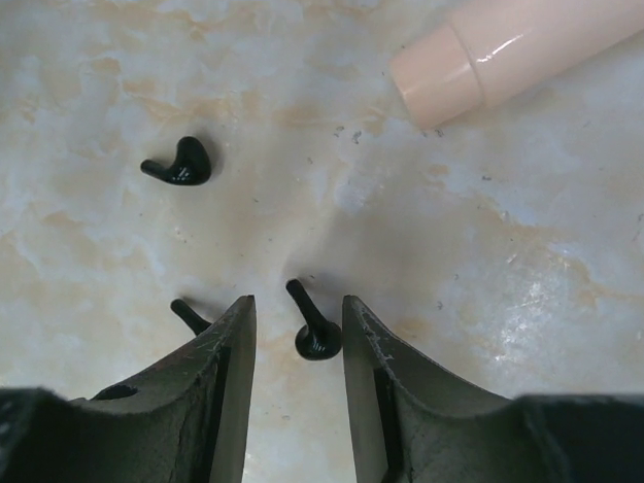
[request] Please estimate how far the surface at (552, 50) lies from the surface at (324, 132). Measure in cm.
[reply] 7.5 cm
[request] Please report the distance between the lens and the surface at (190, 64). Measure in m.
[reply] 0.170 m
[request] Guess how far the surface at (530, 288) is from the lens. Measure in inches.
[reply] 6.0 in
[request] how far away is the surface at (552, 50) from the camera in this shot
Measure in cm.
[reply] 12.0 cm
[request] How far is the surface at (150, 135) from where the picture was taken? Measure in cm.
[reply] 17.8 cm
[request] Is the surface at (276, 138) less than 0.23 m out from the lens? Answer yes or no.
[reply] yes
